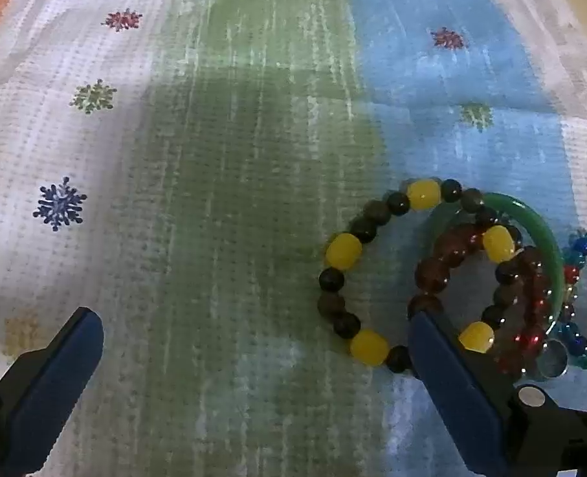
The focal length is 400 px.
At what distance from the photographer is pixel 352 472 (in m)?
0.12

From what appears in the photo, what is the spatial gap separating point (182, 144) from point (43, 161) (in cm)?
6.3

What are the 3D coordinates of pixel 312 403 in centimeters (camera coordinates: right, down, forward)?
(0.7, 5.8, 13.0)

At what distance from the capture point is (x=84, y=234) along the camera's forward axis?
138mm

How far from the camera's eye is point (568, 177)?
17.5 centimetres

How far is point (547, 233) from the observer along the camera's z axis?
155mm

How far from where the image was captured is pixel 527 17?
222mm

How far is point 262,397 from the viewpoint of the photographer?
0.13m

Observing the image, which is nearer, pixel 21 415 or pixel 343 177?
pixel 21 415

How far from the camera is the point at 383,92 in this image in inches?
7.13

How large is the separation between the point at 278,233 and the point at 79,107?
0.11 m

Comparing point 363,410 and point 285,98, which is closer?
point 363,410

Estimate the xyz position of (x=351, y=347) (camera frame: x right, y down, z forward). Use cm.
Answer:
(2.1, 3.9, 13.8)

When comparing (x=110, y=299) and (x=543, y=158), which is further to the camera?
(x=543, y=158)

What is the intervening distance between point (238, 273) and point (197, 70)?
0.330ft

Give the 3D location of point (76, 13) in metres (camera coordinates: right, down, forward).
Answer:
(-0.124, -0.129, 0.177)

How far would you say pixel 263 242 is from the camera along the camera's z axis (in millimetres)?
150

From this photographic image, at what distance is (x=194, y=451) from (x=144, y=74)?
164mm

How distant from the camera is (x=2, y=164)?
141 millimetres

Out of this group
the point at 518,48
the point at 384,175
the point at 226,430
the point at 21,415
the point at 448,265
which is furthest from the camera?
the point at 518,48

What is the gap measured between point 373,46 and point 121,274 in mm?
166

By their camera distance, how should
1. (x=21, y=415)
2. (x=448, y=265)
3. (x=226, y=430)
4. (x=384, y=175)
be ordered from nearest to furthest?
(x=21, y=415), (x=226, y=430), (x=448, y=265), (x=384, y=175)

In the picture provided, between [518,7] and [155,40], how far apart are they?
256mm
